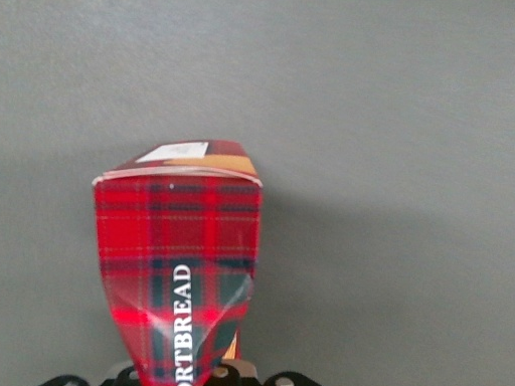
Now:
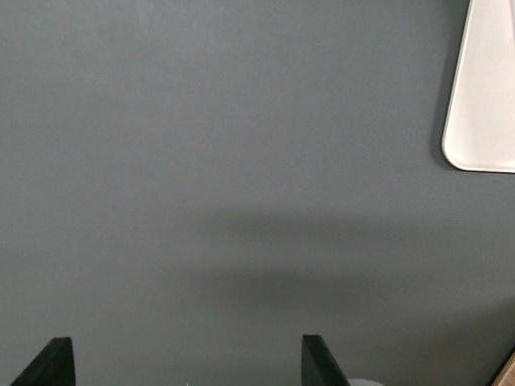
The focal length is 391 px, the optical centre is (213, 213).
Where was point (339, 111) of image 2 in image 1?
[470, 232]
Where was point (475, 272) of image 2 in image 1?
out of view
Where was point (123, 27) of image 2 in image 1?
[51, 9]
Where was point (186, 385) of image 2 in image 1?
out of view
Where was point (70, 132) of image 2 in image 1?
out of view
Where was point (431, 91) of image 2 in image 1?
out of view
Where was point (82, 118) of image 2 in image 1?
out of view
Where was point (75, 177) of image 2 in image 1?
out of view
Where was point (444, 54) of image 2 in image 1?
out of view
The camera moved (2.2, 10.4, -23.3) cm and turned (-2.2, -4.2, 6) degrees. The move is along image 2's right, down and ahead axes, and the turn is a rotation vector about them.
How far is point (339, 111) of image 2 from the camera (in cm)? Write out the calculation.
In image 1: (470, 232)
Lens distortion: small
Without the rotation = (470, 232) rotated by (2.2, 4.2, -6) degrees = (513, 188)
Parallax in x = 513 - 339 = 174 px
Pixels from centre = 513 - 213 = 300 px
Depth = (focal length * move right - pixels from centre * move ahead) / parallax = (391 * 2.2 - 300 * (-23.3)) / 174 = (860.2 - (-6990)) / 174 = 7850.2 / 174 = 45.1 cm
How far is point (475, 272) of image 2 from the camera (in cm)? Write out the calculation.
In image 1: out of view, so can't triangulate
Estimated depth ~ 49.9 cm
